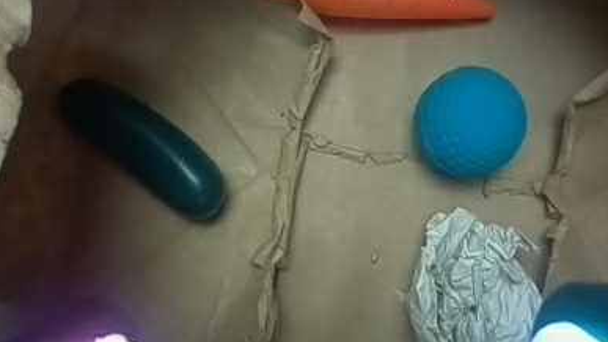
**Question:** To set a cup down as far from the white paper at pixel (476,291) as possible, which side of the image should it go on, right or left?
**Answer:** Left.

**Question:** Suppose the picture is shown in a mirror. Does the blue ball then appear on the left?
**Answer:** Yes.

